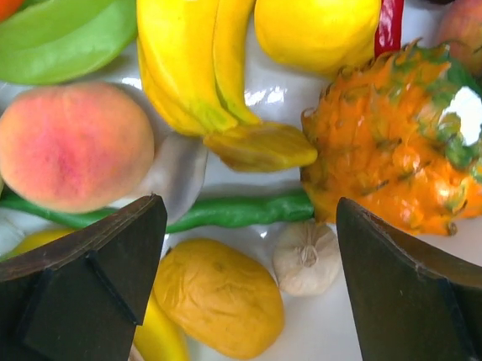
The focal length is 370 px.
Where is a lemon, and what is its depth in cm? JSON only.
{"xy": [317, 9], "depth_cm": 17.0}
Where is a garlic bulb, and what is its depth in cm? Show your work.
Pixel: (308, 257)
Endpoints: (300, 222), (312, 295)
Size in the image = √((312 - 300)² + (295 - 222)²) = 74 px
Actual size ≈ 4.7 cm
Distance from the camera = focal length × actual size / size in the image = 370 × 4.7 / 74 = 23.5 cm
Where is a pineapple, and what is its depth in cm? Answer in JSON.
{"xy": [395, 159], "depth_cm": 16.0}
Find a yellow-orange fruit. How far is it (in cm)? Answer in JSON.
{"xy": [218, 297], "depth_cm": 21.0}
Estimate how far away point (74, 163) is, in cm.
17.8
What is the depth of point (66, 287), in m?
0.08
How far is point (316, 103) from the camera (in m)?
0.24
